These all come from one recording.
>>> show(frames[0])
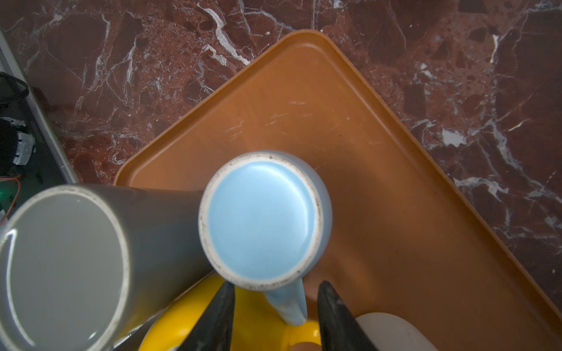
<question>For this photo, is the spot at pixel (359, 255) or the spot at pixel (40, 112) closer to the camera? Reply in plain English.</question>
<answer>The spot at pixel (359, 255) is nearer the lens.</answer>
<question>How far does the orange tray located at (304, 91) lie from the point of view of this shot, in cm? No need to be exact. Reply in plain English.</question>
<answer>About 20 cm.</answer>
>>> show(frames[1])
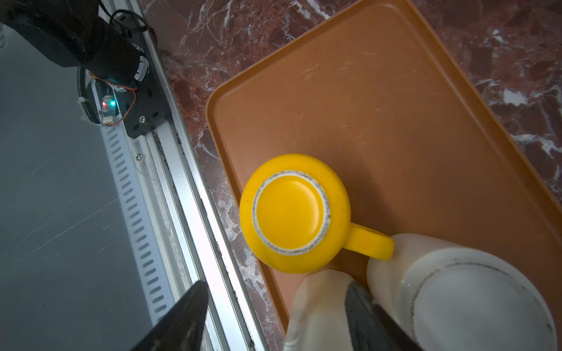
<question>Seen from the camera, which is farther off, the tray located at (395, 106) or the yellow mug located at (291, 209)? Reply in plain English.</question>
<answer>It would be the tray.</answer>
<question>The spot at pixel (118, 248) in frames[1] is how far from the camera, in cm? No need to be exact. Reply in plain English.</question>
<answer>27 cm.</answer>
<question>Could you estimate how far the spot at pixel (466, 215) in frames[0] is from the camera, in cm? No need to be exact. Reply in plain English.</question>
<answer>About 17 cm.</answer>
